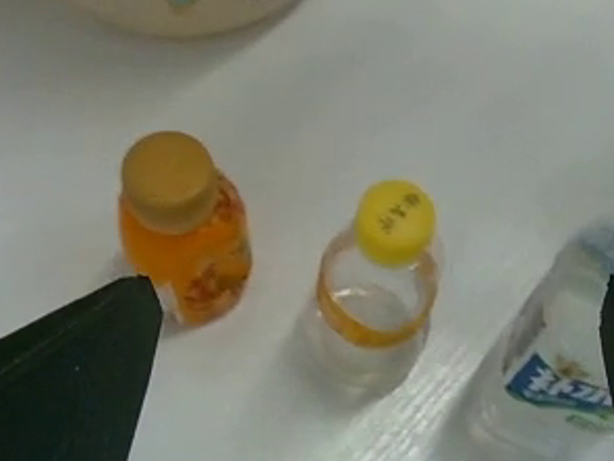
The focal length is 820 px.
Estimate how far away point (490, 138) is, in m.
0.524
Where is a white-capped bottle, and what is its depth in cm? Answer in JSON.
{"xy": [540, 399], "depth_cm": 35.4}
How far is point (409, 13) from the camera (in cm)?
56.5
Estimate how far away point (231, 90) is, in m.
0.512
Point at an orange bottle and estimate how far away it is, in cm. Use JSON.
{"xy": [181, 208], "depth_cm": 34.9}
